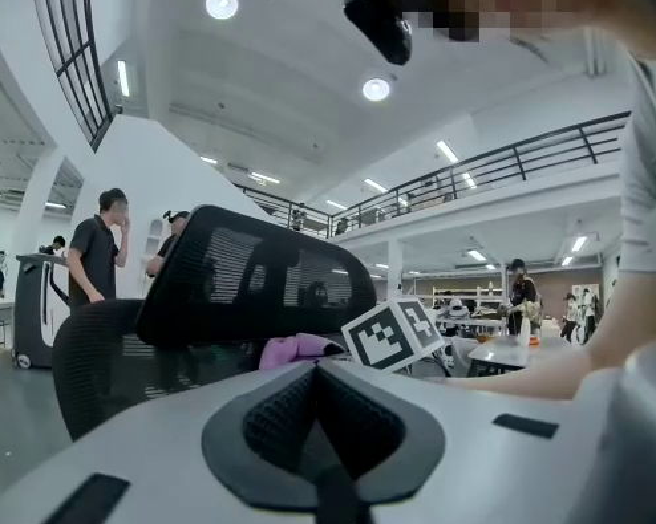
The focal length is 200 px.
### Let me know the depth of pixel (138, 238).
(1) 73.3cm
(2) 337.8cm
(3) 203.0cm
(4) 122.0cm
3

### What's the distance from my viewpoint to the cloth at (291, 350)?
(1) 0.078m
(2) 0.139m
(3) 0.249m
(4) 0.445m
3

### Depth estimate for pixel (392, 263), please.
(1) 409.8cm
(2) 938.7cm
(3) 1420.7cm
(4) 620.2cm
1

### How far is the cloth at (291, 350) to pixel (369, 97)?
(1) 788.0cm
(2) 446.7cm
2

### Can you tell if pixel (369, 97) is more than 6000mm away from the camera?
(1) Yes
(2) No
2

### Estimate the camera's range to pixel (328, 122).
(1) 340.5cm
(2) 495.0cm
2

